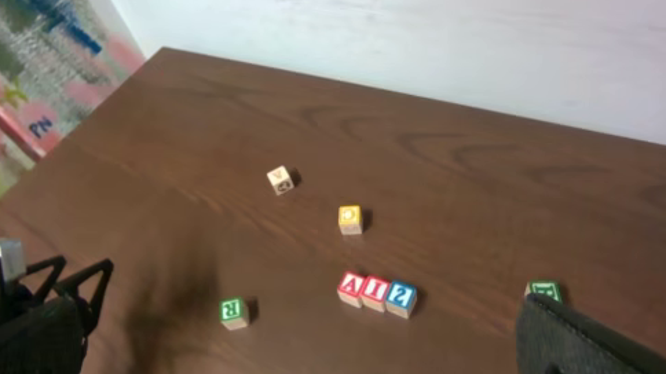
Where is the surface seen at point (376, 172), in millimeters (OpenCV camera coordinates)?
(67, -24, 720)

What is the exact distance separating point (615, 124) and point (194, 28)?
89.6 centimetres

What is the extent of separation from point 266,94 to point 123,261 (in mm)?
421

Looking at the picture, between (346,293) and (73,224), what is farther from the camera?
(73,224)

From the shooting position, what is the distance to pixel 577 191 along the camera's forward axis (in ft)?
2.08

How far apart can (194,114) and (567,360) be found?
2.981 ft

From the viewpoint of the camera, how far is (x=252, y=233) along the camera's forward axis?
0.69m

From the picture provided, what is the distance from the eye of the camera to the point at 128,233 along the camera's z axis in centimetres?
74.5

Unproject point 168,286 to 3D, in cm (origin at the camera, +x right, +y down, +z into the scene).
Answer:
(-25.0, 15.1, 66.4)

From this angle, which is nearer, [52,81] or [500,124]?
[500,124]

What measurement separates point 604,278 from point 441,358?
215 millimetres

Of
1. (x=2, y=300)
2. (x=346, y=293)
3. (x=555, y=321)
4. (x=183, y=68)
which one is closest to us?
(x=555, y=321)

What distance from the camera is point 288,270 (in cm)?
64.4

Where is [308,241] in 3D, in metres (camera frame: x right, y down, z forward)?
(-0.037, 0.080, 0.666)

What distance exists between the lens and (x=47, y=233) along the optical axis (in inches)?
30.88

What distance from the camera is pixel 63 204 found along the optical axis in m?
0.82

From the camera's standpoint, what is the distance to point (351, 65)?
881 mm

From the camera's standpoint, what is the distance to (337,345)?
56.6cm

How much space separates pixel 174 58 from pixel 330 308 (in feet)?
2.55

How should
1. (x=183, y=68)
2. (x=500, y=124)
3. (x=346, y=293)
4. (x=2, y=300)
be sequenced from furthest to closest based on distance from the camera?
(x=183, y=68) > (x=500, y=124) > (x=346, y=293) > (x=2, y=300)

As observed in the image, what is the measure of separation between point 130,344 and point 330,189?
37.4 cm

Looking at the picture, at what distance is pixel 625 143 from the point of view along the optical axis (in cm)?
66.3

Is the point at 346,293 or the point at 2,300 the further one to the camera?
the point at 346,293
